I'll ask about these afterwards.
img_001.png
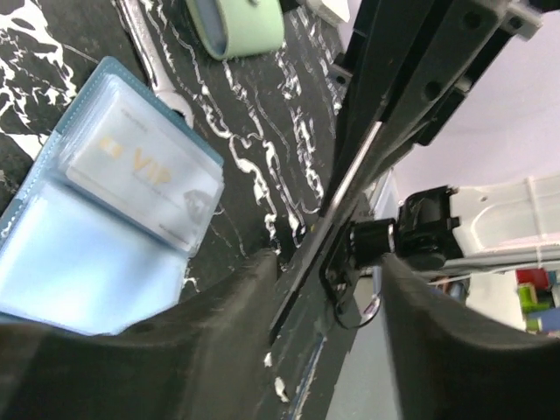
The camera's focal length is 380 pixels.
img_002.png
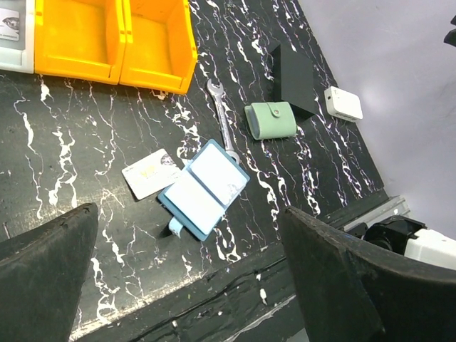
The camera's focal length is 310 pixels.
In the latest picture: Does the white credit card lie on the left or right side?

left

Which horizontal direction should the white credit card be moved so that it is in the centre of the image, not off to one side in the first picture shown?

right

